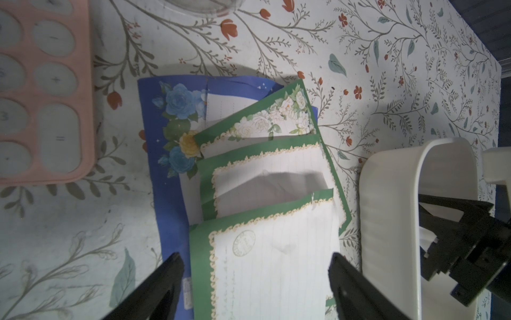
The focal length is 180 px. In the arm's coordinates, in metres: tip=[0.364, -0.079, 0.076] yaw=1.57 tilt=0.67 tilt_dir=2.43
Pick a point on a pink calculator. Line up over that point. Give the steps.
Pink calculator: at (46, 109)
Going straight down, the gripper lands at: (232, 237)
Gap right in the picture ~ -0.099 m
Gap up in the picture ~ 0.076 m
Picture right, in the arm's axes = (cos(yaw), sin(yaw)) = (cos(1.57), sin(1.57)) = (0.001, 1.000)
Picture up, in the arm's axes = (-sin(yaw), cos(yaw)) = (-1.000, 0.001)
Move = gap right * picture right + gap up * picture up = -0.099 * (0.001, 1.000) + 0.076 * (-1.000, 0.001) = (-0.076, -0.099) m
New position = tip + move = (0.364, -0.079) + (-0.076, -0.099) = (0.288, -0.178) m
Distance to move = sqrt((-0.076)**2 + (-0.099)**2) = 0.125 m
Lined up before moving (within 0.02 m)? 0.125 >= 0.02, so no
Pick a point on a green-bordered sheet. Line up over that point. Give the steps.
Green-bordered sheet: at (261, 252)
Going straight down, the gripper lands at: (232, 237)
Gap right in the picture ~ 0.026 m
Gap up in the picture ~ -0.017 m
Picture right, in the arm's axes = (cos(yaw), sin(yaw)) = (cos(1.57), sin(1.57)) = (0.001, 1.000)
Picture up, in the arm's axes = (-sin(yaw), cos(yaw)) = (-1.000, 0.001)
Move = gap right * picture right + gap up * picture up = 0.026 * (0.001, 1.000) + (-0.017) * (-1.000, 0.001) = (0.017, 0.026) m
New position = tip + move = (0.364, -0.079) + (0.017, 0.026) = (0.381, -0.053) m
Distance to move = sqrt(0.017**2 + 0.026**2) = 0.031 m
Lined up before moving (within 0.02 m)? 0.031 >= 0.02, so no
